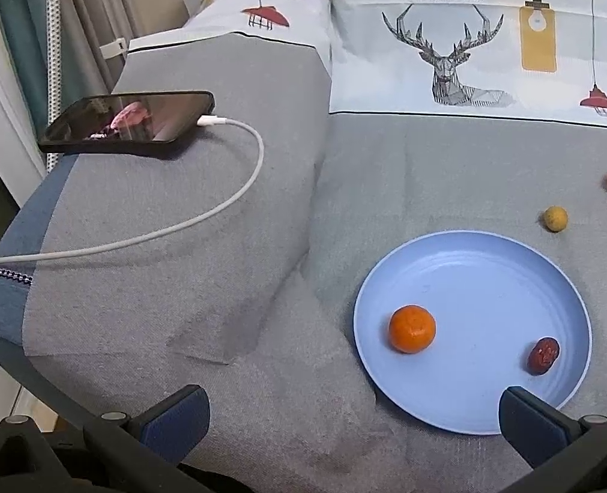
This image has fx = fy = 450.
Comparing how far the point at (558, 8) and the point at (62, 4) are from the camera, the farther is the point at (62, 4).
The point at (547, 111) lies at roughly 56.8 centimeters from the camera.
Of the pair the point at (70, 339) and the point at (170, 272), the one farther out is the point at (170, 272).
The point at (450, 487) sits 27.1 centimeters from the camera.
